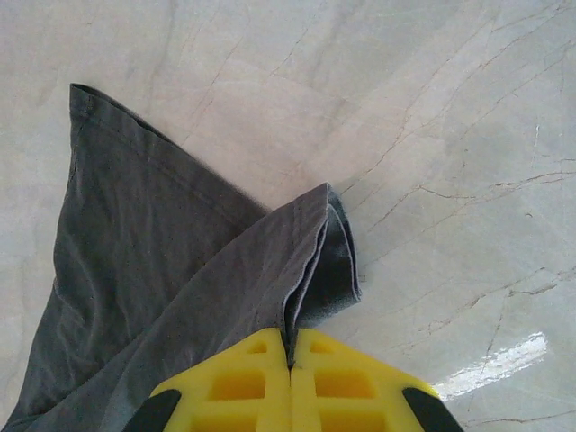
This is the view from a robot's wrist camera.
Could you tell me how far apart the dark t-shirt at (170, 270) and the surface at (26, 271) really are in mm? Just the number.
231

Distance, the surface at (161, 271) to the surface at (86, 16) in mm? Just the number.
217

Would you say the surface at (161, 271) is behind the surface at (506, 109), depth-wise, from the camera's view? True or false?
true

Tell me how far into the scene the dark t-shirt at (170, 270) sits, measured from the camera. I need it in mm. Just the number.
281

